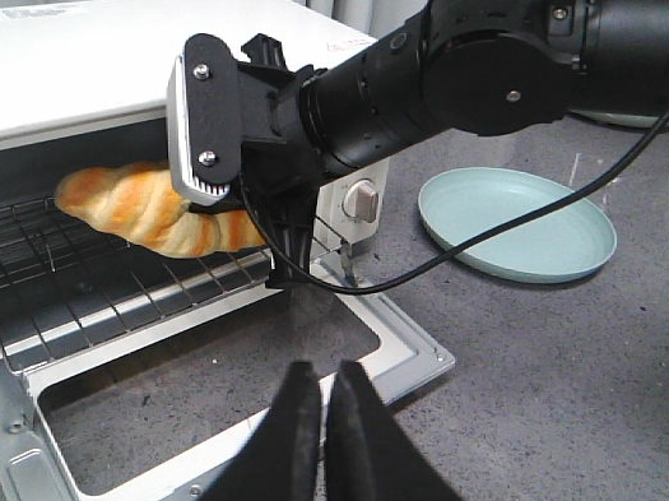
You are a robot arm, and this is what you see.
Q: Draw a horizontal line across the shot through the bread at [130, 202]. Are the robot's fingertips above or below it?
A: The robot's fingertips appear below the bread at [130, 202] in the shot.
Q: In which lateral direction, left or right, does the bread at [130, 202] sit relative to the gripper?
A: From the hand's current position, the bread at [130, 202] is to the left.
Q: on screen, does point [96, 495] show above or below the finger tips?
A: Point [96, 495] appears below the finger tips in the frame.
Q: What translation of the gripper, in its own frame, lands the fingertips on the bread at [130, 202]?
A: In the end effector's own frame, reaching the bread at [130, 202] takes a move of 12.4 centimetres to the left, 5.6 centimetres down and 29.5 centimetres forward.
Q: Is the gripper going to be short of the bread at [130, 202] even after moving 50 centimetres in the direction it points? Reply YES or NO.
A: NO
